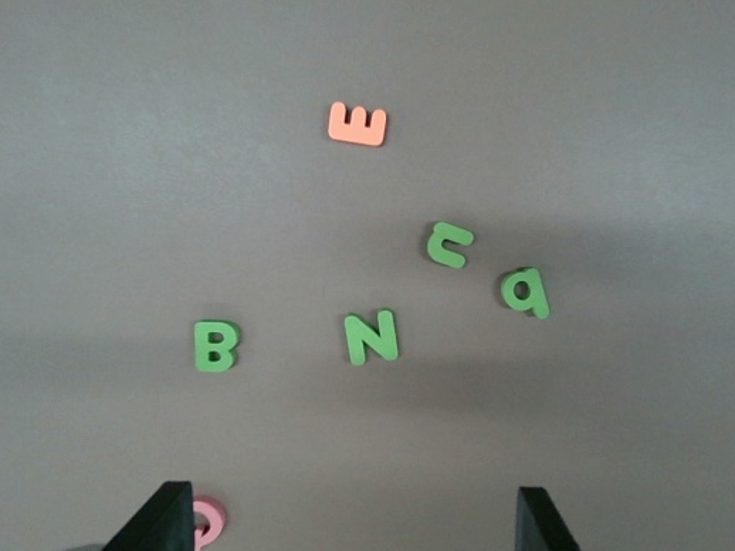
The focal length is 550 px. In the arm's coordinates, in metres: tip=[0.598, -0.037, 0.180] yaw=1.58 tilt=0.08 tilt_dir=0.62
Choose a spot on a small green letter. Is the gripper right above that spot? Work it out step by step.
Small green letter: pixel (217, 340)
Spot straight below the gripper: (359, 360)
Gap right in the image ≈ -0.087 m
Gap up in the image ≈ 0.015 m
Image right, in the arm's axes = (cos(yaw), sin(yaw)) = (cos(1.58), sin(1.58)) = (-0.009, 1.000)
Image up, in the arm's axes = (-sin(yaw), cos(yaw)) = (-1.000, -0.009)
Move = gap right * image right + gap up * image up = -0.087 * (-0.009, 1.000) + 0.015 * (-1.000, -0.009) = (-0.014, -0.087) m
Goal = tip + move = (0.598, -0.037) + (-0.014, -0.087) = (0.584, -0.124) m
Distance to move = sqrt((-0.014)^2 + (-0.087)^2) = 0.088 m
Lined up (within 0.02 m)? 0.088 >= 0.02, so no
